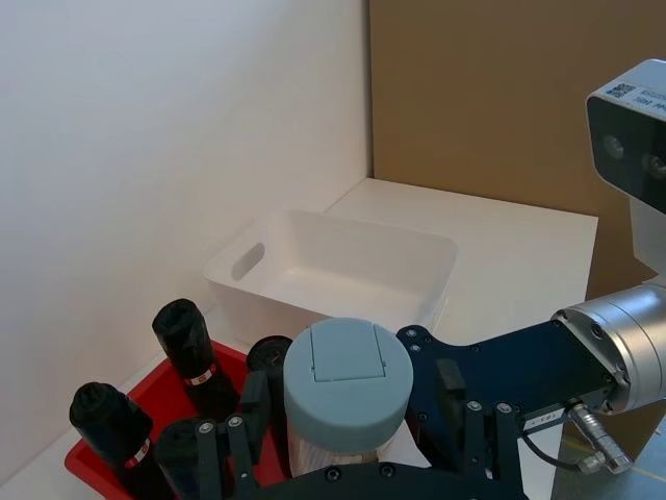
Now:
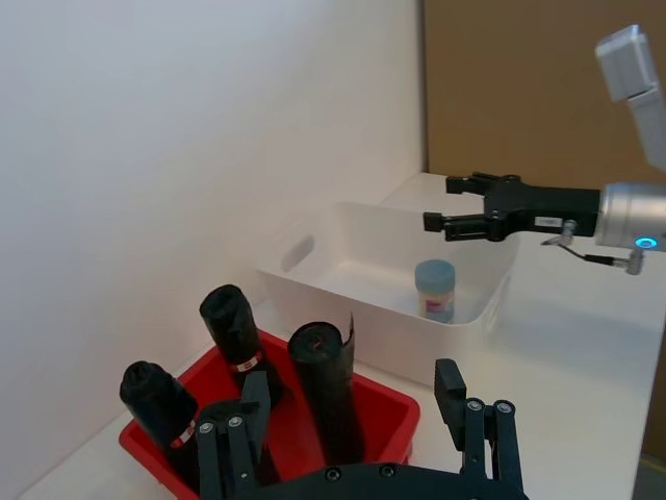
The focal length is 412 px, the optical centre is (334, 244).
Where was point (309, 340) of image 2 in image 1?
[267, 354]
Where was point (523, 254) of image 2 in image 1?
[462, 255]
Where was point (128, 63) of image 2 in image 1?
[68, 71]
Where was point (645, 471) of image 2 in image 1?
[566, 449]
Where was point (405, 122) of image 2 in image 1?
[350, 129]
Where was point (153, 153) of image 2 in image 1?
[96, 164]
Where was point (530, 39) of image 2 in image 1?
[464, 56]
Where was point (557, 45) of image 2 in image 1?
[488, 63]
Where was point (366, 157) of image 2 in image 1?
[313, 164]
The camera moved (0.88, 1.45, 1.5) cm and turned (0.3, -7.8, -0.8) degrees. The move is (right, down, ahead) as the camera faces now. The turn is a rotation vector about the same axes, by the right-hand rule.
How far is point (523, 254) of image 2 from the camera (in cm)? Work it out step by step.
Same point in image 1: (462, 255)
Lens distortion: small
With the camera's turn undone = (462, 255) rotated by (-0.3, 7.8, 0.8) degrees = (526, 260)
Disparity in y = 260 - 254 = 6 px, too small to triangulate
Depth by eye ≈ 64.7 cm
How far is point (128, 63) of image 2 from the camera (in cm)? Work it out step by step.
Same point in image 1: (68, 71)
Lens distortion: small
With the camera's turn undone = (68, 71) rotated by (-0.3, 7.8, 0.8) degrees = (144, 83)
Disparity in y = 83 - 63 = 20 px
Pixels from centre = 83 - 244 = -161 px
Depth = (focal length × move down - pixels from centre × move ahead) / disparity = (412 × 1.45 - (-161) × 1.5) / 20 = (597.4 - (-241.5)) / 20 = 838.9 / 20 = 41.9 cm
